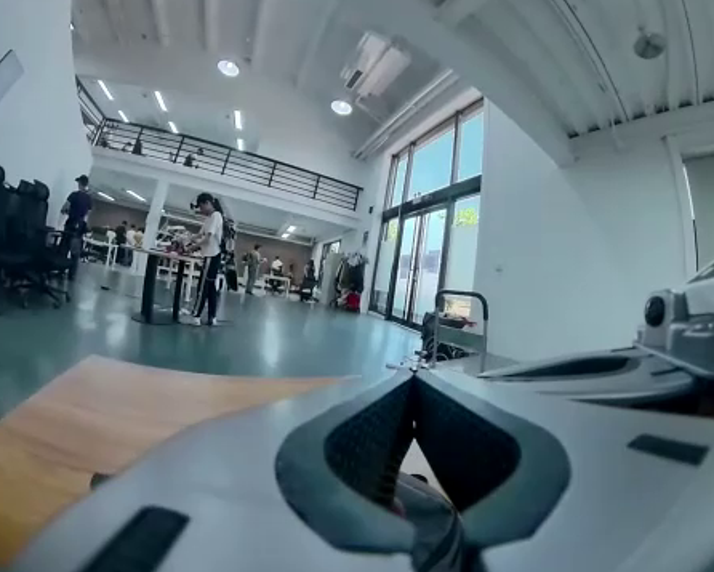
Q1. Please report the distance between the lens and the surface at (453, 193). Report lengths in m.
A1. 3.83

Q2. distance from camera to the surface at (540, 66)? Report lengths in m.
A2. 1.03

Q3. Tell me how far it is between the surface at (344, 201) and the surface at (204, 269). Report lengths in m.
A3. 4.59

Q4. Checking: how far is the surface at (501, 282) from my camera right now? Report lengths in m.
A4. 2.64

Q5. Is the surface at (269, 154) more distant from the camera than 2.6 meters?
A5. Yes.

Q6. which of the surface at (346, 172) and the surface at (204, 269) does the camera see from farther away
A6. surface at (346, 172)

Q7. Camera distance of the surface at (344, 201)? Report lengths in m.
A7. 6.59

